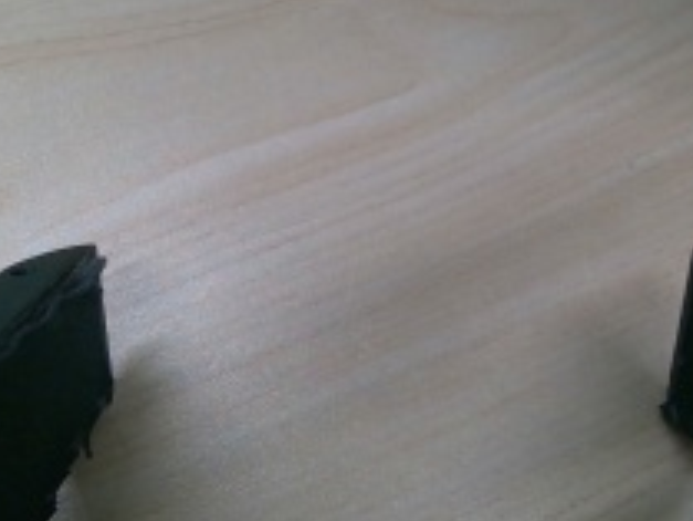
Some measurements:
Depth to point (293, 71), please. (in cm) ~13.0cm
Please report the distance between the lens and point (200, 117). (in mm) ~125mm
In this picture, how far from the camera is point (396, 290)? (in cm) ~11.0cm
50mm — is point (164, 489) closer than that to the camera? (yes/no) no
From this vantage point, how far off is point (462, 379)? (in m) ~0.104m
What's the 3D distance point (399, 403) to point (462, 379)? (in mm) ~10mm
